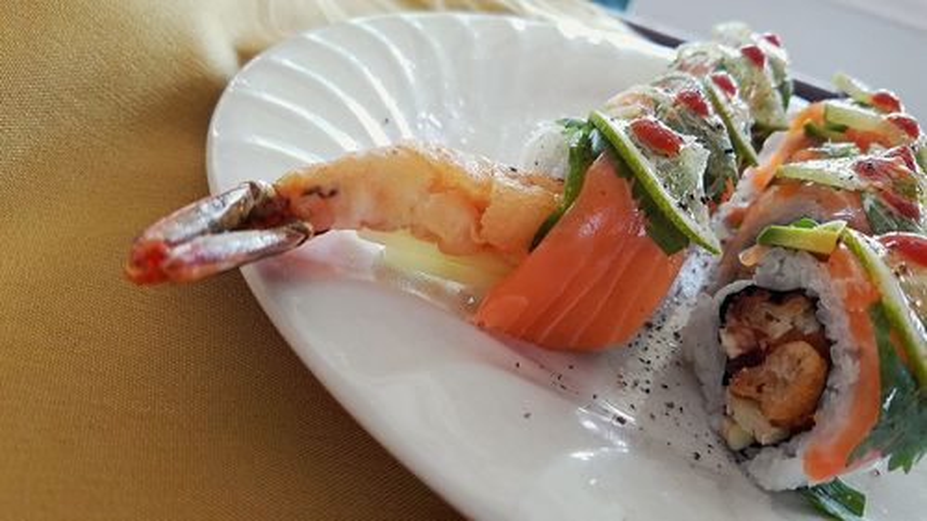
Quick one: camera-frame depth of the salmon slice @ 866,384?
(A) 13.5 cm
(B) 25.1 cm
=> (B) 25.1 cm
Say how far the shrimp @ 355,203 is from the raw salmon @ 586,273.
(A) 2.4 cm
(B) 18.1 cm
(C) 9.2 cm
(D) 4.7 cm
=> (D) 4.7 cm
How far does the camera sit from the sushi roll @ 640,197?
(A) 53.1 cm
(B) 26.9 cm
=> (B) 26.9 cm
